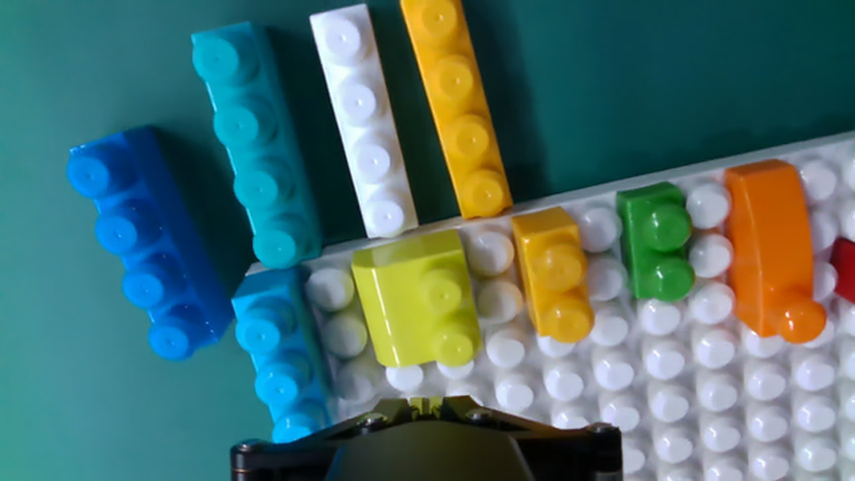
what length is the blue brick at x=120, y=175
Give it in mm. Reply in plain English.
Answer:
Tip to tip, the blue brick at x=120, y=175 measures about 120 millimeters.
